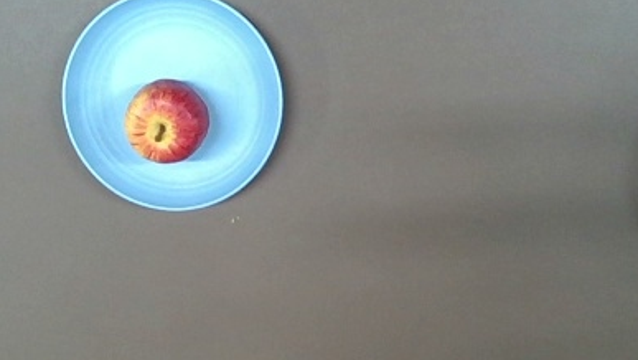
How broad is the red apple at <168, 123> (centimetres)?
7.0 cm
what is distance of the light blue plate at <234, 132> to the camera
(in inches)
23.5 in
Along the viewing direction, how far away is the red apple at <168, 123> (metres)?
0.541 m
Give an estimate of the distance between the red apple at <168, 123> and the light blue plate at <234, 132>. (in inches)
3.0 in
